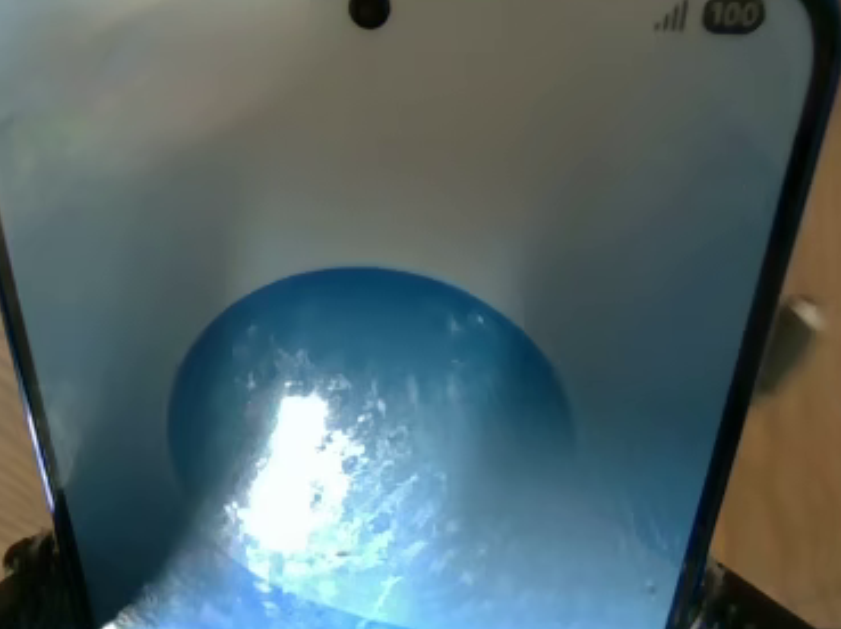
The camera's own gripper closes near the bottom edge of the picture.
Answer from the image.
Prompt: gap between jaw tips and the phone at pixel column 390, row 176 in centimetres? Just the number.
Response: 5.5

